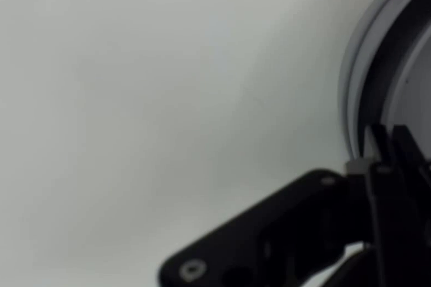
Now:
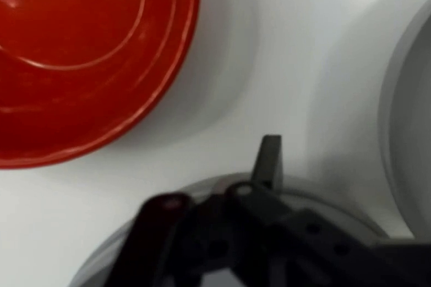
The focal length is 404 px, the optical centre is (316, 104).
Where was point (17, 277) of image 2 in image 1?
[245, 37]
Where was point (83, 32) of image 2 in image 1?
out of view
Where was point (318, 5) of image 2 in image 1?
out of view
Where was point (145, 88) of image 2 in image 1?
out of view
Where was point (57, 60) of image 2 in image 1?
out of view
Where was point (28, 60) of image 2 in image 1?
out of view
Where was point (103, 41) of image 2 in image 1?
out of view
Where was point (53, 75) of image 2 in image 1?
out of view
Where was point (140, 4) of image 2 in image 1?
out of view
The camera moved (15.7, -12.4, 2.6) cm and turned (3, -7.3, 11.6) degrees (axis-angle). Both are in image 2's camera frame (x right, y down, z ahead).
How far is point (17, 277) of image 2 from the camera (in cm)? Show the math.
Match in image 1: (245, 37)
Lens distortion: small
Corrected for the turn = (245, 37) rotated by (-3, 7.3, -11.6) degrees = (288, 69)
Disparity in x = 288 − 17 = 271 px
Pixels from centre = 288 − 316 = -28 px
Depth = (focal length × move right − pixels from centre × move ahead) / disparity = (404 × 15.7 − (-28) × 2.6) / 271 = (6342.8 − (-72.8)) / 271 = 6415.6 / 271 = 23.7 cm
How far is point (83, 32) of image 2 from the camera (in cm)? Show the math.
Match in image 1: out of view, so can't triangulate
Depth ≈ 21.4 cm
